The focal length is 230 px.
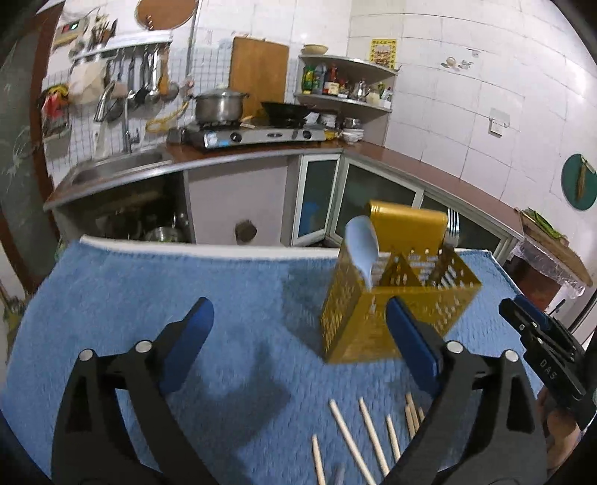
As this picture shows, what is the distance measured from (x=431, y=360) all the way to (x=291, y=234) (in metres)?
1.338

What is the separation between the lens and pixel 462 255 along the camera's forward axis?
1.518 feet

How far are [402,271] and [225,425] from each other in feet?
0.814

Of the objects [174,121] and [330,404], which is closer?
[330,404]

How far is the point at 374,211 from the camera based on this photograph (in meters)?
0.216

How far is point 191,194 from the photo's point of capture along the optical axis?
898 millimetres

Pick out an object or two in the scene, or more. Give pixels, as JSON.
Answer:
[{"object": "perforated yellow utensil caddy", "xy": [385, 296]}, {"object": "wooden chopsticks", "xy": [374, 434]}]

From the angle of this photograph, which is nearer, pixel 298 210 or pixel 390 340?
pixel 390 340

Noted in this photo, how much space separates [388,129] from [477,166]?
74.7cm

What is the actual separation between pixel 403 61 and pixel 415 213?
5.835ft

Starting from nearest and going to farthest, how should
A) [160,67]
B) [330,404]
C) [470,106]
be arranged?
[330,404] → [160,67] → [470,106]

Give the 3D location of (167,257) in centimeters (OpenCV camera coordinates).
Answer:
(-21.9, 3.2, 34.2)

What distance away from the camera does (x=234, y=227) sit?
45.75 inches

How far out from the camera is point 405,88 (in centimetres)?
132.3

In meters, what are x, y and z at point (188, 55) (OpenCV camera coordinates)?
(-0.627, -1.051, 0.898)

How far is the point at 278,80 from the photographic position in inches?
52.88

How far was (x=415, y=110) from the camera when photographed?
1342mm

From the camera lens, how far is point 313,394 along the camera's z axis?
0.664 ft
